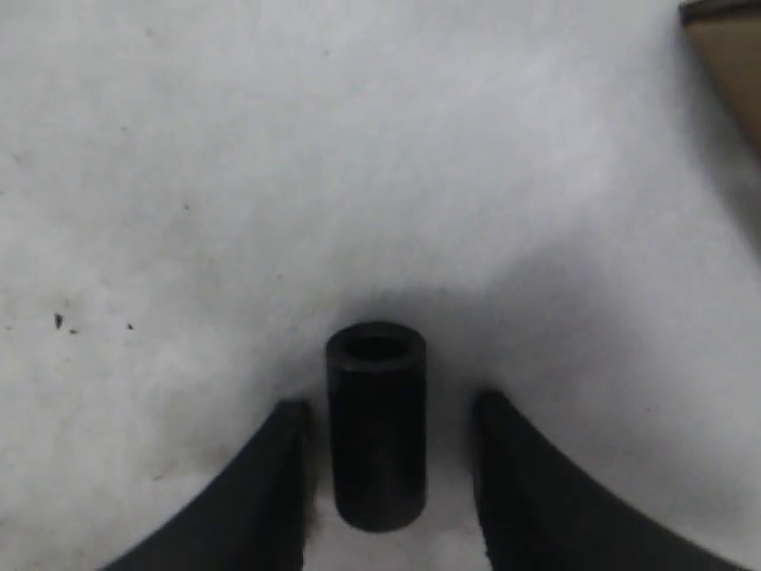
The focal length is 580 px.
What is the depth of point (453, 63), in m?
0.091
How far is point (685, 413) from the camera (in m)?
0.119
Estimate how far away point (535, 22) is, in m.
0.089
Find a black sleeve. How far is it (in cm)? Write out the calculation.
Position in the image: (377, 430)
Endpoints: (376, 321), (376, 532)
Span in pixels = 532 - 321 = 211 px
True span: about 3.8 cm
Distance = focal length * true span / span in pixels = 580 * 3.8 / 211 = 10.4 cm
